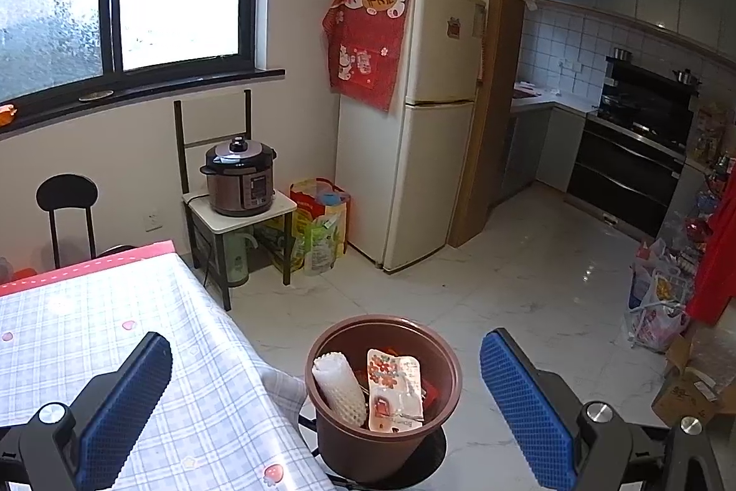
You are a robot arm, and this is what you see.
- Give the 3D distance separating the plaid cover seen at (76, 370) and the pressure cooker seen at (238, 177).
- The plaid cover seen at (76, 370) and the pressure cooker seen at (238, 177) are 100.3 centimeters apart.
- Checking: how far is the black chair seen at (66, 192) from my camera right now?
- The black chair seen at (66, 192) lies at roughly 105.2 centimeters from the camera.
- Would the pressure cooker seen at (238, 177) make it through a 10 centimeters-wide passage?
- no
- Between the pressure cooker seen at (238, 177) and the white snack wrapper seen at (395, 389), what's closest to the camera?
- Between the pressure cooker seen at (238, 177) and the white snack wrapper seen at (395, 389), the one that comes first in depth is the white snack wrapper.
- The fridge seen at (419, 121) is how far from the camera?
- Measured from the camera, the fridge seen at (419, 121) is 153.9 centimeters away.
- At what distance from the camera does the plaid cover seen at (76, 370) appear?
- Seen from the camera, the plaid cover seen at (76, 370) lies at a depth of 49.6 centimeters.
